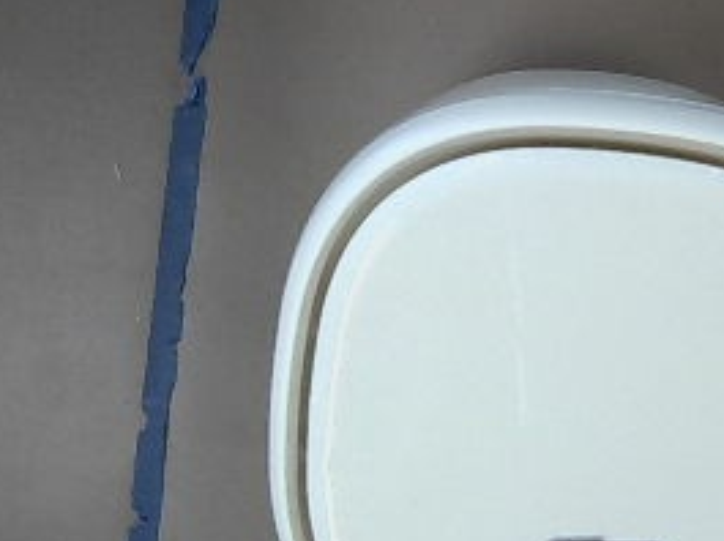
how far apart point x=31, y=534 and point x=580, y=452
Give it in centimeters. 23.7 centimetres
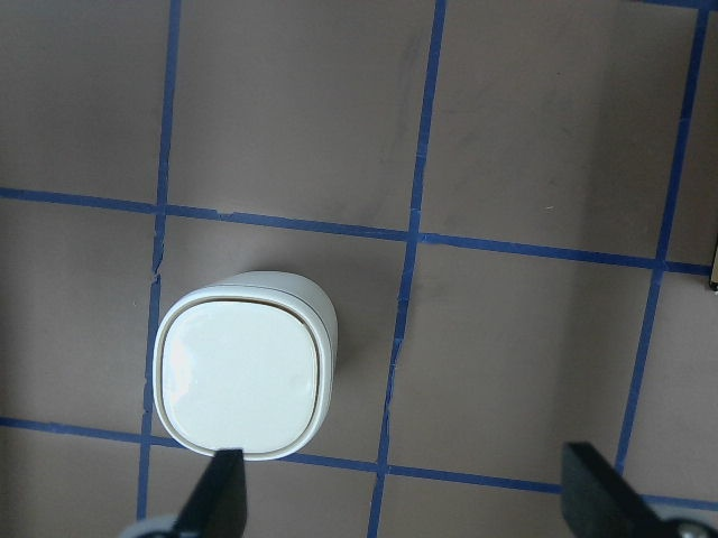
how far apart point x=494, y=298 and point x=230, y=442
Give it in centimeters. 27.3 centimetres
